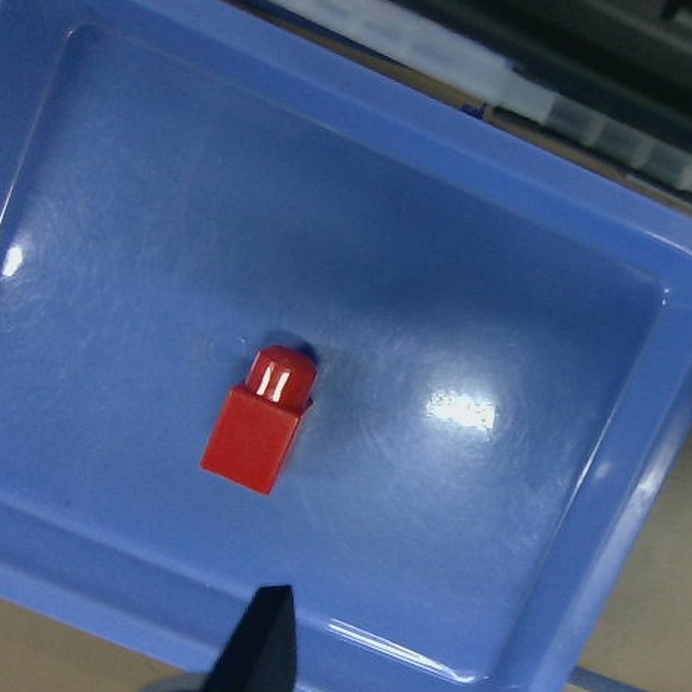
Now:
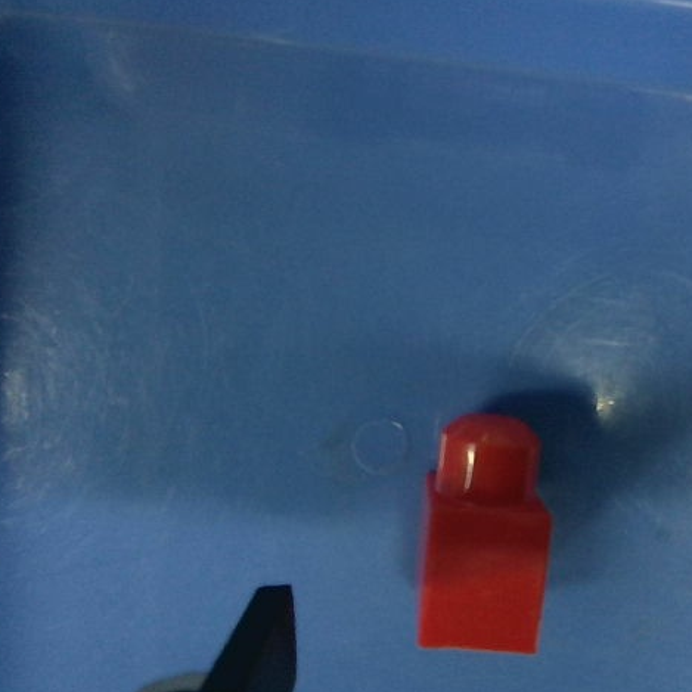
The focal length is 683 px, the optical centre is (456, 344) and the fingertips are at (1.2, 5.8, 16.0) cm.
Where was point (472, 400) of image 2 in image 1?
[288, 342]
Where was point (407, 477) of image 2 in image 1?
[236, 373]
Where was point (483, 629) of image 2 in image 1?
[240, 469]
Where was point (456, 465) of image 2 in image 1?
[259, 372]
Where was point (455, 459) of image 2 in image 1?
[260, 368]
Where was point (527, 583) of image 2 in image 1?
[274, 451]
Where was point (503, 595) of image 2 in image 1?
[258, 453]
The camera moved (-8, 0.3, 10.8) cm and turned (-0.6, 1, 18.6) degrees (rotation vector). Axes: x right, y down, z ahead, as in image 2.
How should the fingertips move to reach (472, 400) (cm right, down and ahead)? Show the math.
Match in image 1: (288, 342)
Lens distortion: small
With the camera's turn undone = (288, 342) rotated by (0.6, -1, -18.6) degrees = (283, 391)
Parallax in x = 283 - 472 = -189 px
Pixels from centre = 283 - 456 = -173 px
Depth = (focal length * move right - pixels from centre * move ahead) / parallax = (683 * (-8) - (-173) * 10.8) / (-189) = (-5464 - (-1868.4)) / (-189) = -3595.6 / (-189) = 19.0 cm
Right of the camera = (x - centre x) * depth / focal length = (472 - 456) * 19.0 / 683 = 0.4 cm
Down from the camera = (y - centre y) * depth / focal length = (400 - 344) * 19.0 / 683 = 1.6 cm
Offset = (right, down, depth) - fingertips = (0.4, 1.6, 19.0) - (1.2, 5.8, 16.0) = (-0.8, -4.2, 3.0) cm
Is that point where the fingertips would close? no
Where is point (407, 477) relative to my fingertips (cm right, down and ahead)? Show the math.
Match in image 1: (236, 373)
Lens distortion: small
With the camera's turn undone = (236, 373) rotated by (0.6, -1, -18.6) degrees = (243, 437)
Parallax in x = 243 - 407 = -164 px
Pixels from centre = 243 - 456 = -213 px
Depth = (focal length * move right - pixels from centre * move ahead) / parallax = (683 * (-8) - (-213) * 10.8) / (-164) = (-5464 - (-2300.4)) / (-164) = -3163.6 / (-164) = 19.3 cm
Right of the camera = (x - centre x) * depth / focal length = (407 - 456) * 19.3 / 683 = -1.4 cm
Down from the camera = (y - centre y) * depth / focal length = (477 - 344) * 19.3 / 683 = 3.8 cm
Offset = (right, down, depth) - fingertips = (-1.4, 3.8, 19.3) - (1.2, 5.8, 16.0) = (-2.6, -2.0, 3.3) cm
Is that point where the fingertips would close? no
